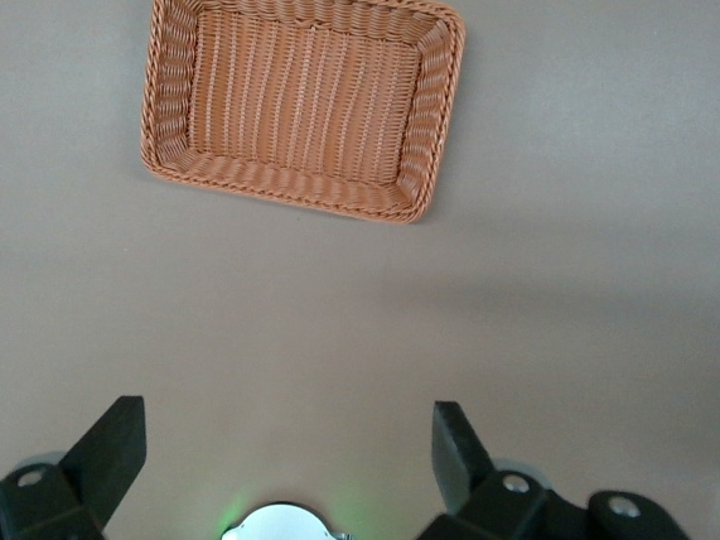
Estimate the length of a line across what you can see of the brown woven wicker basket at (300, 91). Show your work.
Real size ≈ 34.0 cm
Edge pixels: (148, 61), (447, 119)
Size in pixels = √((447 - 148)² + (119 - 61)²) = 305 px
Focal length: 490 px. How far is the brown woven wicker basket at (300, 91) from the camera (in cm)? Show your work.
Depth = focal length · real size / size in pixels = 490 · 34.0 / 305 = 54.6 cm
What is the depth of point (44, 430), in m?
0.710
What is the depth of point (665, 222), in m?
0.618
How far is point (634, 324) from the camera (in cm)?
64.6
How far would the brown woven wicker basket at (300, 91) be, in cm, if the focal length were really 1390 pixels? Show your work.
Depth = focal length · real size / size in pixels = 1390 · 34.0 / 305 = 155.0 cm
